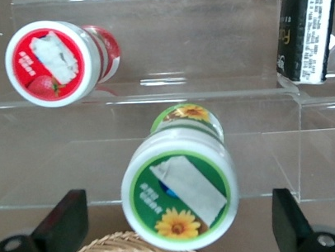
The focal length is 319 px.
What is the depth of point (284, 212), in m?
0.117
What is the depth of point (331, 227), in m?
0.399
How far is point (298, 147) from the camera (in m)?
0.232
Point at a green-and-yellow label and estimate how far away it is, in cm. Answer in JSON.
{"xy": [180, 191], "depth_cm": 14.3}
